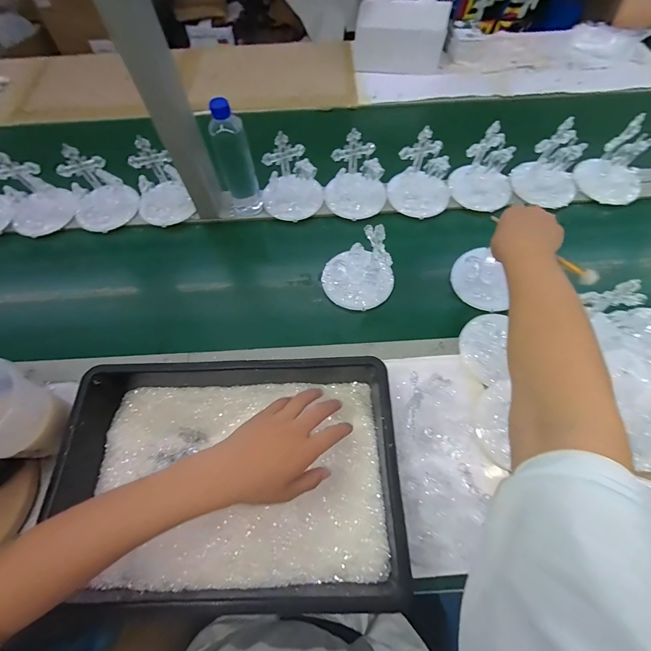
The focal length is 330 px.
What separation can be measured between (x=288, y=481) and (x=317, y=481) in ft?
0.14

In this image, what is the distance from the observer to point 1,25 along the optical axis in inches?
69.37

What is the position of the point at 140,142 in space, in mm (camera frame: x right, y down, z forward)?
(-351, -347, 627)

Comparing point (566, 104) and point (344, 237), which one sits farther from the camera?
point (566, 104)

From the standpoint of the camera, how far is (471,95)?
0.91 meters

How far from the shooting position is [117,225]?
0.71 metres

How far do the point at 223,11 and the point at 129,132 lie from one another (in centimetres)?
203.0

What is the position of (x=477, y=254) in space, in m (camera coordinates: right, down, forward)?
(0.285, -0.133, 0.619)

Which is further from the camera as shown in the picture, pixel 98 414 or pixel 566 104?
pixel 566 104

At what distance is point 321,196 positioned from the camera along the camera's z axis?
713 millimetres

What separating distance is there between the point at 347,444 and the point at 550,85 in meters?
1.12

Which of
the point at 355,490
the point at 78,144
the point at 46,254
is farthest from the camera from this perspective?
the point at 46,254

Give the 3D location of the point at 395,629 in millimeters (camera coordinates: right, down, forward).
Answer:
(92, 400, 436)

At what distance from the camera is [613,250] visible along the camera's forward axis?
2.488 ft

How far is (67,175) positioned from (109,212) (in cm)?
9.4

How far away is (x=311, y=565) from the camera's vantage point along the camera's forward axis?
0.39m

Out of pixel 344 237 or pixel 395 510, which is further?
pixel 344 237

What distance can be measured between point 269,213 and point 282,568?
610 millimetres

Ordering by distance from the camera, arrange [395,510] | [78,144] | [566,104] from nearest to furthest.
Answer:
1. [395,510]
2. [78,144]
3. [566,104]

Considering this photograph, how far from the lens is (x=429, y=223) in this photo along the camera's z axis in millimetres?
714

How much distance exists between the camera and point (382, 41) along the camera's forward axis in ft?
2.87

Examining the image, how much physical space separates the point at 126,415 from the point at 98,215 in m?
0.44

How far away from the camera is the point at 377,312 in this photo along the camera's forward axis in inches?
23.95
